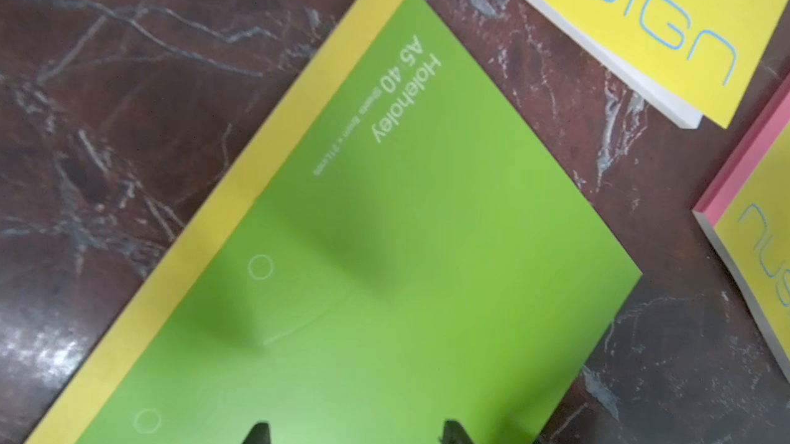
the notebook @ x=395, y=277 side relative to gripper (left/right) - right
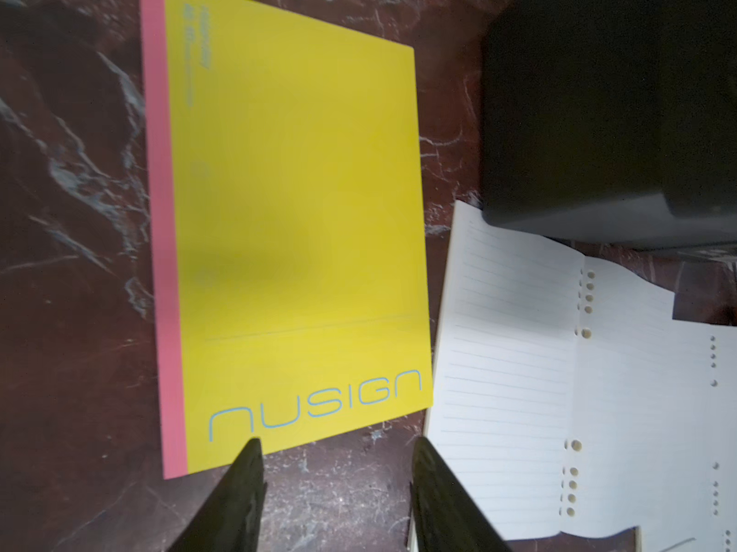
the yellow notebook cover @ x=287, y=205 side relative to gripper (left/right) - left
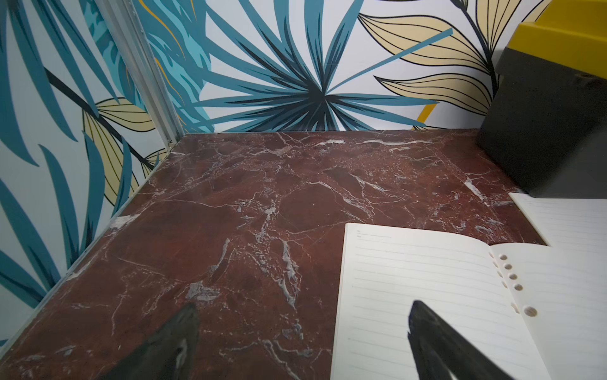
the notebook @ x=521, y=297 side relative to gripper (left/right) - right
